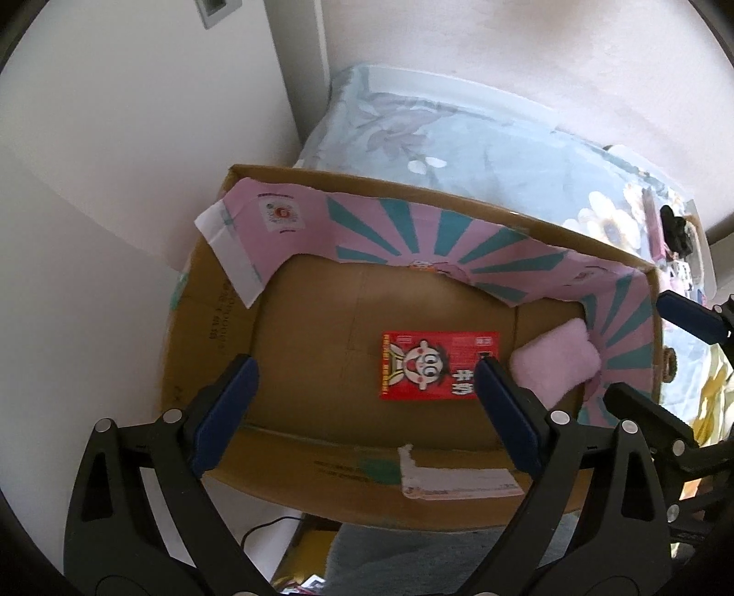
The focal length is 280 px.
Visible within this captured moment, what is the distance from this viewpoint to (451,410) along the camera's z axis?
0.725 ft

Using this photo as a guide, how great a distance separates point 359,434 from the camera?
22.1 centimetres

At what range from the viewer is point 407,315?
242 mm

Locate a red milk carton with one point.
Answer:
[427,367]

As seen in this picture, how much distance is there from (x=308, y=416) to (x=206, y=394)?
0.517 ft

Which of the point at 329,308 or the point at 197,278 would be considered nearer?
the point at 197,278

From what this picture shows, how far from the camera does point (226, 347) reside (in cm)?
20.7

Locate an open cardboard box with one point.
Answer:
(413, 477)

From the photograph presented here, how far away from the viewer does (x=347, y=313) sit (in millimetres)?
245

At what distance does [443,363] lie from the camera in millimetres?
209

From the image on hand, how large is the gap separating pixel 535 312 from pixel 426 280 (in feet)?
0.371

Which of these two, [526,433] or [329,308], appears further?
[329,308]

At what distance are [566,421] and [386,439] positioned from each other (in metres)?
0.179

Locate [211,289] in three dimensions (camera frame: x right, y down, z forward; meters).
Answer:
(-0.112, -0.007, 0.185)

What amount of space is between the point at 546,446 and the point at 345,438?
190 mm

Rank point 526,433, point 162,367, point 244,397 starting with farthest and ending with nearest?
point 162,367 → point 244,397 → point 526,433

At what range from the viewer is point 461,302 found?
24.3cm

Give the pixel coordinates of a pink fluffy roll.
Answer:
(555,367)

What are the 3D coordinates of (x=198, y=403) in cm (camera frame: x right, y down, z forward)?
(-5.6, 3.5, 7.8)

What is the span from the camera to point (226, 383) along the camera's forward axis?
0.292 feet
